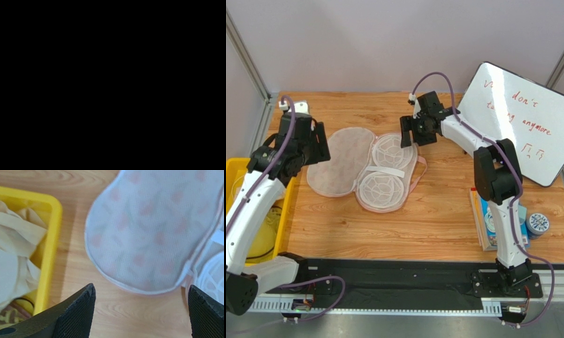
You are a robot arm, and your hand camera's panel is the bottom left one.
Q: Relative to the gripper, is the laundry bag at (162, 222) on the left? Return a boolean.
A: False
Q: Relative to the gripper, is the yellow bin at (51, 238) on the left? Return a boolean.
A: True
Q: Tell me how much farther the gripper must advance to line up with the laundry bag at (162, 222).
A: About 21 cm, forward only.
Q: What forward distance along the gripper's pointing direction separates the fingertips from the yellow bin at (51, 238)?
A: Approximately 14 cm.
